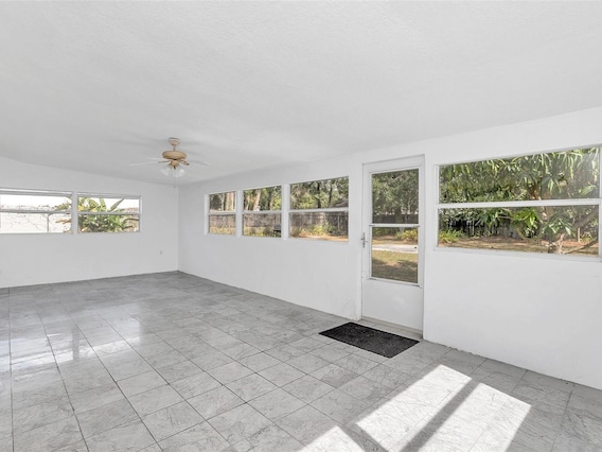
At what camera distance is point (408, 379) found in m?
2.82

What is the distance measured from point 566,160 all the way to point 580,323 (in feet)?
4.61

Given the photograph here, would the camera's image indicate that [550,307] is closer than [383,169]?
Yes

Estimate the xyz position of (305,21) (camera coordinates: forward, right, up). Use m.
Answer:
(1.78, 0.02, 1.11)

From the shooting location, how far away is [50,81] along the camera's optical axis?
277 centimetres

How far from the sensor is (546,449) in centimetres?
200

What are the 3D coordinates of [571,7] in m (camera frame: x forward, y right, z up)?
(1.61, 1.30, 1.05)

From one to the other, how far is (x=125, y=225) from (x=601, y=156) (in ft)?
27.6

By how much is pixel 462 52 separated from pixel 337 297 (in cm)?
346

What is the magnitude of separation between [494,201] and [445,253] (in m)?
0.72

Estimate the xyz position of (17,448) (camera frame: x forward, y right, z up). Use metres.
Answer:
(1.86, -1.66, -1.30)

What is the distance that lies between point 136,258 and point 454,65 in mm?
7866

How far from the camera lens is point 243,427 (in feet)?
6.95

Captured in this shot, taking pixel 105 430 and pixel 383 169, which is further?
pixel 383 169

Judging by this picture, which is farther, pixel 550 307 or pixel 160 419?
pixel 550 307

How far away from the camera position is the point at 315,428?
2.13 meters

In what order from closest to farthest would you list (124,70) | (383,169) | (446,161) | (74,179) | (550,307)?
(124,70)
(550,307)
(446,161)
(383,169)
(74,179)

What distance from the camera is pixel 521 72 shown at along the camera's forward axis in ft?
7.30

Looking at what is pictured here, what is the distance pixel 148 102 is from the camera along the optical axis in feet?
10.1

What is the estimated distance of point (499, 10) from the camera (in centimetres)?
164

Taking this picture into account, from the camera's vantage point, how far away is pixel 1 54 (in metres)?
2.38

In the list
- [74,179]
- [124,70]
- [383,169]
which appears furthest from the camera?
[74,179]

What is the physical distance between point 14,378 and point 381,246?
403 cm
